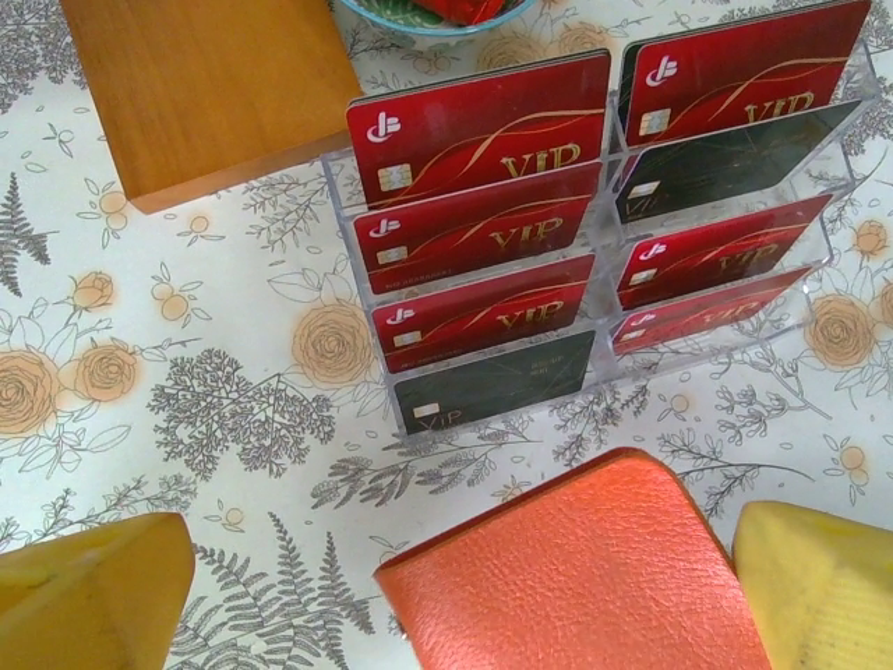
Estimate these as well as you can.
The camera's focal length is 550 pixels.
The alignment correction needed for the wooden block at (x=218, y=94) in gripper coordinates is 4.5 inches left and 2.5 inches up.
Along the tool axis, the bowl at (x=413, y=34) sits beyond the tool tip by 7.7 inches.
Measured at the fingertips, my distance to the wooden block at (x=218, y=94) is 9.8 inches.
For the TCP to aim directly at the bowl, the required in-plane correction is 0.7 inches left and 3.4 inches up.
